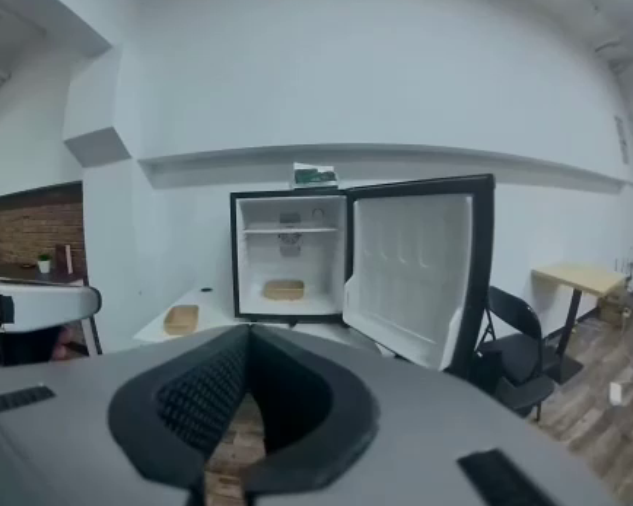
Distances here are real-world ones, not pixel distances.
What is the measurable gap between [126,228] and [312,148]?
106.0cm

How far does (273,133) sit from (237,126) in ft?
0.589

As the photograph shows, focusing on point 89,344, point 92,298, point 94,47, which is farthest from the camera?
point 89,344

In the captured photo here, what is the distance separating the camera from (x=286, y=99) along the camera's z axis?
87.8cm

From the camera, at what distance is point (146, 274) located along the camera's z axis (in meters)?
0.982

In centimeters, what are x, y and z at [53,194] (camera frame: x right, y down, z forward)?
(-194.4, -37.6, 86.8)

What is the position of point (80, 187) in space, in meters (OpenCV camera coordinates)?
(-1.580, -0.407, 0.909)

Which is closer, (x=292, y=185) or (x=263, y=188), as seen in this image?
(x=292, y=185)

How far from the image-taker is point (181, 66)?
747 mm

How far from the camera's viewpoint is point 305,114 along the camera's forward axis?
2.969 ft

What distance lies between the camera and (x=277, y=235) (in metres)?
0.947

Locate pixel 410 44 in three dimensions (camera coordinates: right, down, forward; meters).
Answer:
(0.605, -1.099, 0.913)

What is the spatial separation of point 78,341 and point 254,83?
2.307 m

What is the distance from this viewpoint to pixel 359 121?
3.115ft

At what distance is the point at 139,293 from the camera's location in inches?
36.87

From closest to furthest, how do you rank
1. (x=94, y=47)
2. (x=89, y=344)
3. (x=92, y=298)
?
1. (x=92, y=298)
2. (x=94, y=47)
3. (x=89, y=344)

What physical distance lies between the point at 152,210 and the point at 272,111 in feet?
2.838

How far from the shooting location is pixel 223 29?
2.435 ft

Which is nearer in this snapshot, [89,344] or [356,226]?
[356,226]

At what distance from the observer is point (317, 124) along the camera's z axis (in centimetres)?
92.2

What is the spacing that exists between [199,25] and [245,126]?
0.729 metres

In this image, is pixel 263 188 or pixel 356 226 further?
pixel 263 188

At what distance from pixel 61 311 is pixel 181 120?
3.630 feet
